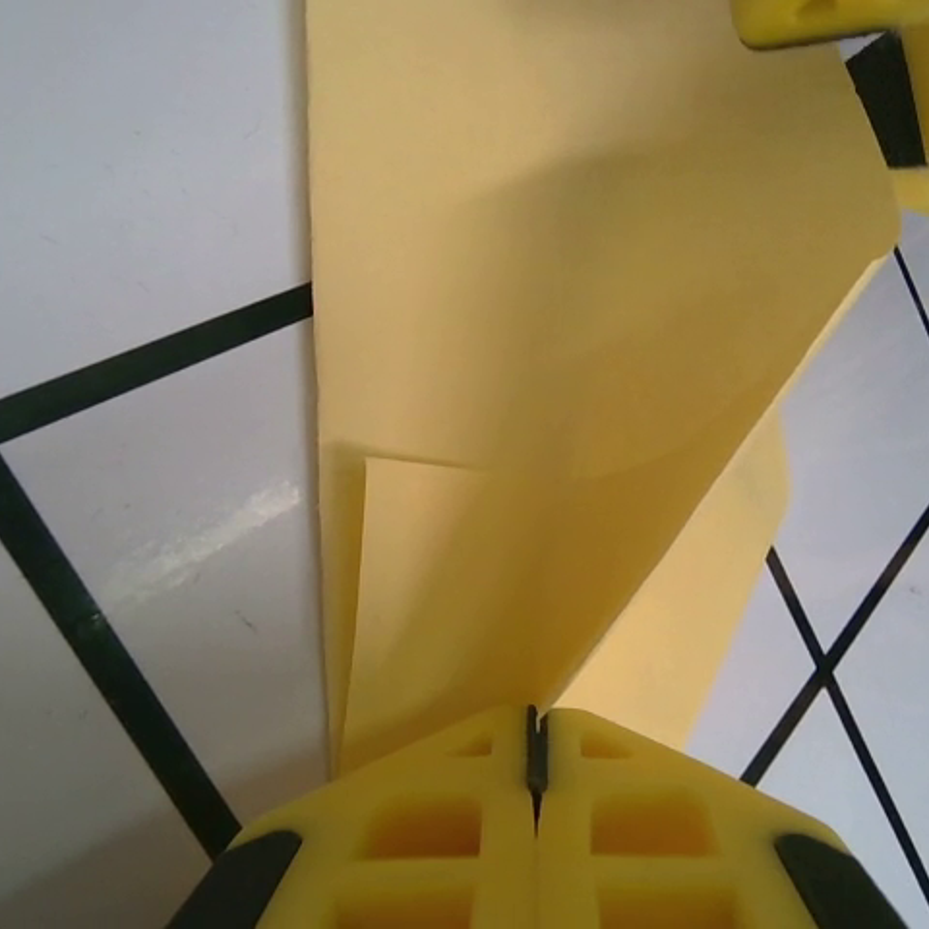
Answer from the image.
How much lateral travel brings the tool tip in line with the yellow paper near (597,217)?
Right: 0.010 metres.

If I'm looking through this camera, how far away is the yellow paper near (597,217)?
0.125 metres.

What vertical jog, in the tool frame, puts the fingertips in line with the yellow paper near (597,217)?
Up: 0.054 metres.

